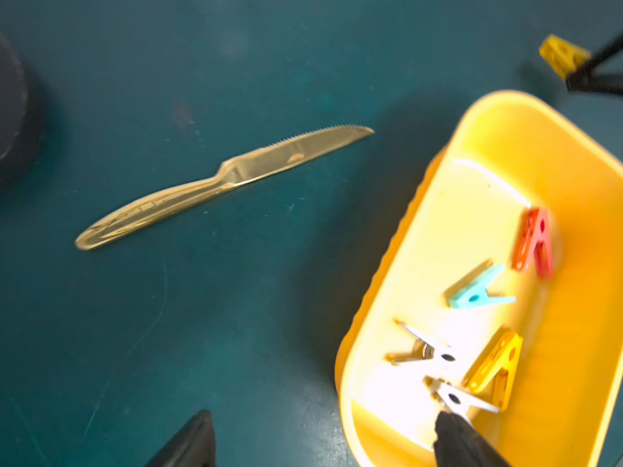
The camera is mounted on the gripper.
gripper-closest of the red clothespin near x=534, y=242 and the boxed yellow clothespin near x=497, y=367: the boxed yellow clothespin
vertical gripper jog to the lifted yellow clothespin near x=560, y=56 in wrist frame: up: 12.1 centimetres
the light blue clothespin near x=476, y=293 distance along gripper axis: 13.6 centimetres
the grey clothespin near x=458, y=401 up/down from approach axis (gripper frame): down: 10.4 centimetres
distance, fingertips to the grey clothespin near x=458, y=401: 17.3 centimetres
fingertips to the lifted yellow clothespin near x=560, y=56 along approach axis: 25.4 centimetres
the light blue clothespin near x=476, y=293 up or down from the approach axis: down
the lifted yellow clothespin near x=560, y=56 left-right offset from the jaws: right: 20.6 centimetres
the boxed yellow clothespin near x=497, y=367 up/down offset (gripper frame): down: 8.6 centimetres
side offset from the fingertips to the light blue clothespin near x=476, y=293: right: 11.4 centimetres
